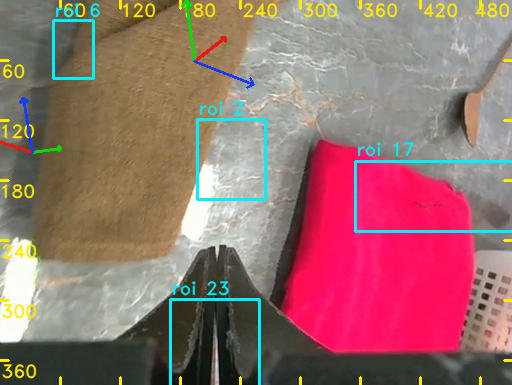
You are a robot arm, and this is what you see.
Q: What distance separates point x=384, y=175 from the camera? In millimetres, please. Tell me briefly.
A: Maybe 331 mm.
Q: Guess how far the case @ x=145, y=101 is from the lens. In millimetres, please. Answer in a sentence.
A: The depth is 203 mm.
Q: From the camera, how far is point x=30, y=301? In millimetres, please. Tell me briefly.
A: 211 mm, roughly.
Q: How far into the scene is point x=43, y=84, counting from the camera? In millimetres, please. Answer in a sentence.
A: I'd estimate 198 mm.
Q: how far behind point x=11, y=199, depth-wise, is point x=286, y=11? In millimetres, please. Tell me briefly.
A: About 81 mm.
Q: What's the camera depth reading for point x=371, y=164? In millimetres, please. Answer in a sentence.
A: The camera is 312 mm from point x=371, y=164.
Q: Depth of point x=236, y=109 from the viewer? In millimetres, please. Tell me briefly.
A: Looks like 269 mm.
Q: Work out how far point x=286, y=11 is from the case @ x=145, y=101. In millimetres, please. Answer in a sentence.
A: My estimate is 120 mm.
